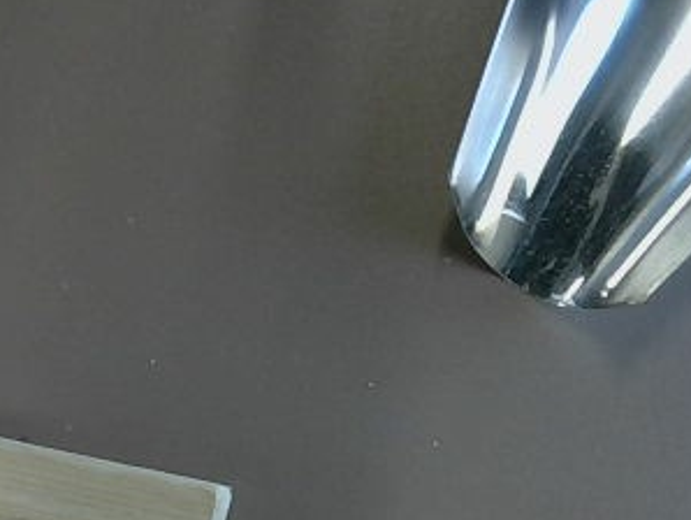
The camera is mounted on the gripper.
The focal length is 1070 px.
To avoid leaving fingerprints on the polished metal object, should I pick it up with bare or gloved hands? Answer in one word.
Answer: Gloved
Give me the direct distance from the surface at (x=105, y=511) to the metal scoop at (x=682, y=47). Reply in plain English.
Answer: Going straight from the surface at (x=105, y=511) to the metal scoop at (x=682, y=47) covers 8.3 inches.
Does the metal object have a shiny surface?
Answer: Yes, it's very shiny.
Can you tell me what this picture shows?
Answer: A shiny, curved metal object rests on a plain dark grey surface at the upper right, with the corner of a flat, pale wood-coloured piece at the lower left.
